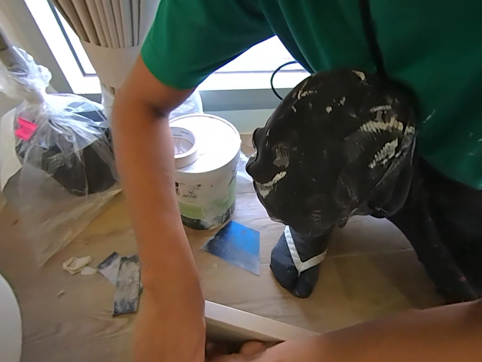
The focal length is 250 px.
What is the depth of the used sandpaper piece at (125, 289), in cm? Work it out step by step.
Edge pixels: (133, 255), (124, 314)
Real size ≈ 12.5 cm
Apparent size = sqrt((133 - 124)^2 + (314 - 255)^2) = 60 px
Depth = focal length * real size / apparent size = 250 * 12.5 / 60 = 52.1 cm
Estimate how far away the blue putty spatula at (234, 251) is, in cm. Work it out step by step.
Edge pixels: (202, 246), (259, 272)
Real size ≈ 15.0 cm
Apparent size = sqrt((259 - 202)^2 + (272 - 246)^2) = 63 px
Depth = focal length * real size / apparent size = 250 * 15.0 / 63 = 59.5 cm
